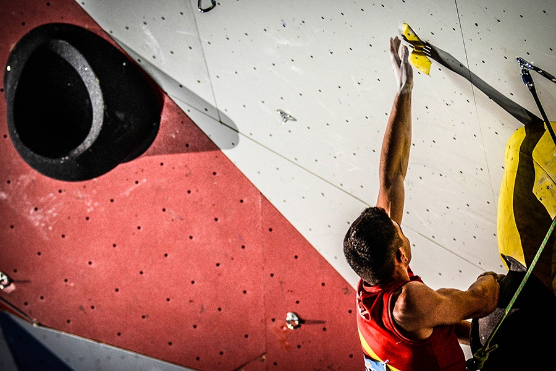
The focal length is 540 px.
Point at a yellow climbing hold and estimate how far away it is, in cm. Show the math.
Pixel: (417, 50)
Opposite edges: (404, 23), (427, 74)
Size in pixels = √((427 - 404)² + (74 - 23)²) = 56 px
Real size ≈ 20.0 cm
Depth = focal length · real size / size in pixels = 540 · 20.0 / 56 = 192.9 cm
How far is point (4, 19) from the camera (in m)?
2.40
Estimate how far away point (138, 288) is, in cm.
247.8
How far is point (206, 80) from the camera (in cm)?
225.2
